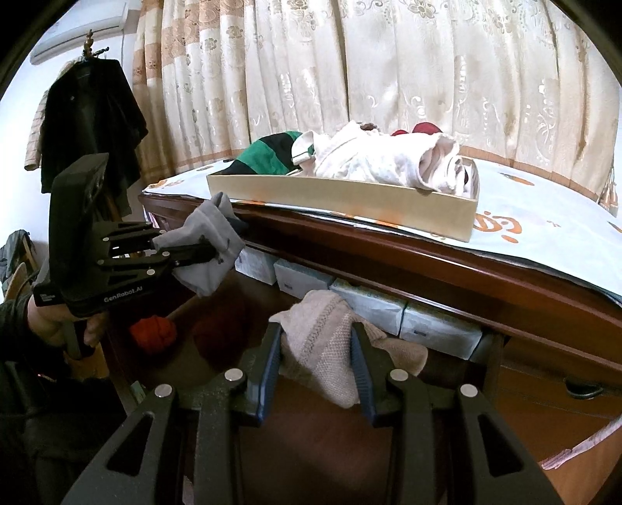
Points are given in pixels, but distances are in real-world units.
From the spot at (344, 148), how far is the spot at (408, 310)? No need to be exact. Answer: About 17 cm, straight-line.
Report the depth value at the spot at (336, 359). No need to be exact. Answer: 10 cm from the camera.
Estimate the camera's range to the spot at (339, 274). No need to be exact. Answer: Looks like 22 cm.
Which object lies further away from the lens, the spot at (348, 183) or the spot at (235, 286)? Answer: The spot at (235, 286) lies farther out.
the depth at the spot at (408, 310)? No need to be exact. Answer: The spot at (408, 310) sits about 24 cm away.
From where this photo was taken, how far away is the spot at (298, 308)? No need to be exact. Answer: The camera is 12 cm from the spot at (298, 308).
